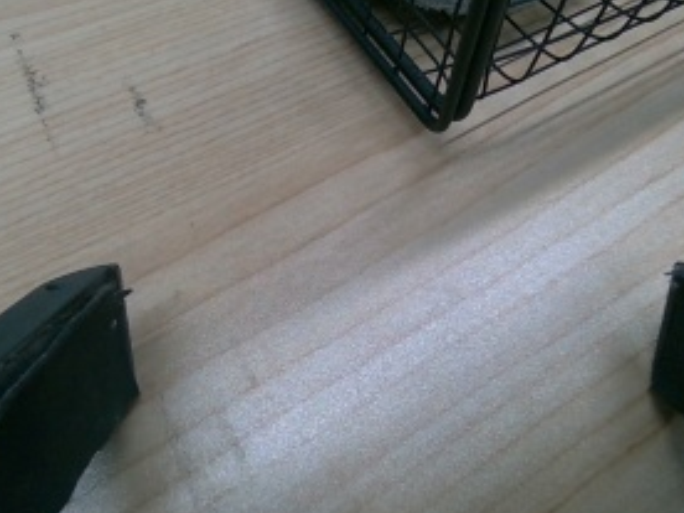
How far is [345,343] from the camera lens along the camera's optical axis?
0.329 feet

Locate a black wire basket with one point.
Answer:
(454,68)

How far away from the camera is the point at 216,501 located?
0.088m

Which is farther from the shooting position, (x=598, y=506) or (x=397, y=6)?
(x=397, y=6)

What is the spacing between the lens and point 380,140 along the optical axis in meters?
0.121

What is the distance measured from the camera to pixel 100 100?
0.126 metres

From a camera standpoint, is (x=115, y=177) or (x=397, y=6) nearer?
(x=115, y=177)

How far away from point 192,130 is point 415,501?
90mm

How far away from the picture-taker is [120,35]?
0.443 feet

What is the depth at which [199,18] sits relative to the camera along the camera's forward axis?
0.454ft

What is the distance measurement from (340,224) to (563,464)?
0.197 feet

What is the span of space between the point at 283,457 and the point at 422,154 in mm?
69

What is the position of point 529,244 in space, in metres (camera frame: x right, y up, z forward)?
(0.038, 0.003, 0.110)

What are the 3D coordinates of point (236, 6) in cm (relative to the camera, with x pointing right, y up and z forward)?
(-2.8, 6.6, 14.0)

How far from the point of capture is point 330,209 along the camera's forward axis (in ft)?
0.372

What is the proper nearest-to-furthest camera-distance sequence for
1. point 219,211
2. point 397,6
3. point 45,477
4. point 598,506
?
point 45,477 < point 598,506 < point 219,211 < point 397,6

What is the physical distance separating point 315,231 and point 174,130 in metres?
0.042

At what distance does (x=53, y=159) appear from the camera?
11.8 centimetres
